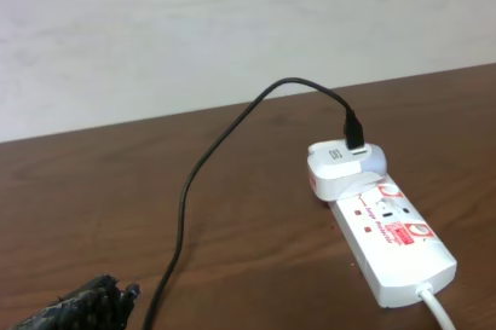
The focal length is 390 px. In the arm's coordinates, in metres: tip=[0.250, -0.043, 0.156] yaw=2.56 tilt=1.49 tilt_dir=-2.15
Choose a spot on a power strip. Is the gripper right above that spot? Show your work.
Power strip: pixel (408, 265)
Spot straight below the gripper: below the image
Error right in the image: about 0.069 m
Error up in the image: about 0.147 m
Image right, in the arm's axes = (cos(yaw), sin(yaw)) = (cos(2.56), sin(2.56)) = (-0.836, 0.549)
Image up, in the arm's axes = (-sin(yaw), cos(yaw)) = (-0.549, -0.836)
Move = error right * image right + error up * image up = 0.069 * (-0.836, 0.549) + 0.147 * (-0.549, -0.836) = (-0.138, -0.085) m
New position = tip + move = (0.250, -0.043) + (-0.138, -0.085) = (0.112, -0.128) m
Length of the move = sqrt((-0.138)^2 + (-0.085)^2) = 0.162 m
Lined up (within 0.02 m)? 0.162 >= 0.02, so no
